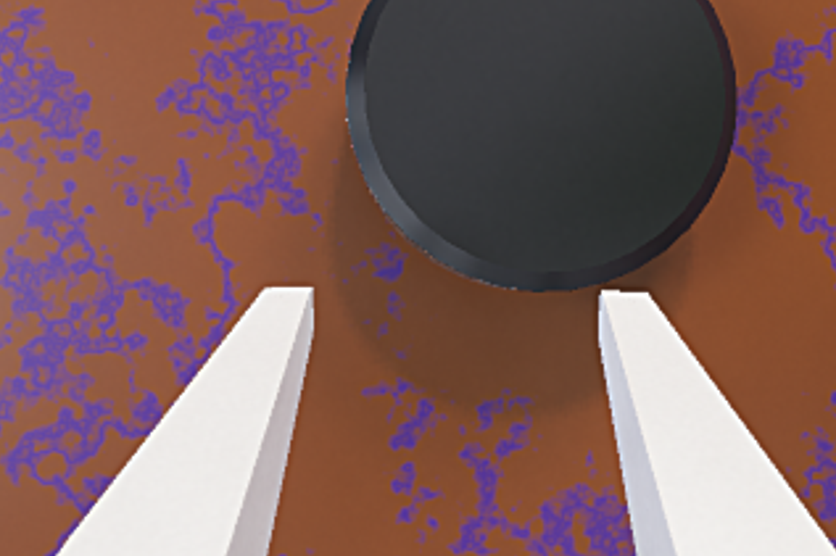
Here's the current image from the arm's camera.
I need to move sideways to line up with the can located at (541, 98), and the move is 1.7 centimetres right.
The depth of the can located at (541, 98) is 21.8 centimetres.
